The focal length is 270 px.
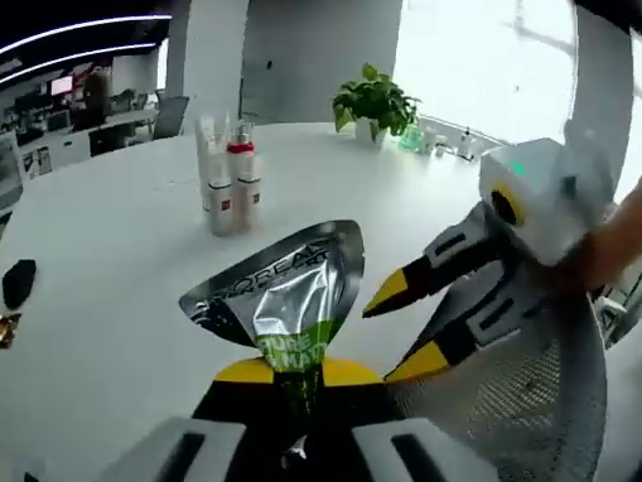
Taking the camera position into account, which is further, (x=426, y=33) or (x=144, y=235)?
(x=426, y=33)

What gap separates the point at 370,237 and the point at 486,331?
31.6cm

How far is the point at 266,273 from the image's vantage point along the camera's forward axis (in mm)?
133

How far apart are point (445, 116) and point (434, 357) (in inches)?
98.46

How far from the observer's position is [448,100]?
197.2cm

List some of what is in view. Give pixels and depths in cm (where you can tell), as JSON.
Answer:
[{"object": "white table", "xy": [119, 275], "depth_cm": 28.2}, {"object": "gold packet", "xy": [3, 329]}, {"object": "potted plant", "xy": [377, 99], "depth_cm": 97.1}]

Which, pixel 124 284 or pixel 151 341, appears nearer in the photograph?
pixel 151 341

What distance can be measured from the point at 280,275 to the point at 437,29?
276.2cm

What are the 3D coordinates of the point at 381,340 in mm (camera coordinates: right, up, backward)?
(66, -106, -268)

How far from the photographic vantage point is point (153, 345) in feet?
0.707

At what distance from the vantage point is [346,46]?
89.88 inches

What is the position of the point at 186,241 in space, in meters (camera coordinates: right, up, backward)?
(-0.204, -0.001, -0.369)

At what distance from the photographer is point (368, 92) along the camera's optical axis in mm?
974

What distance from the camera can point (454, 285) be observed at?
0.353m

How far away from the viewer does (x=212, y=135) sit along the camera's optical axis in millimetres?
333

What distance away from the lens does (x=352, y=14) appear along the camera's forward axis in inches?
81.47

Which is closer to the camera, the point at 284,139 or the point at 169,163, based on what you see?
the point at 169,163

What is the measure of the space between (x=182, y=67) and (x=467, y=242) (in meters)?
2.986
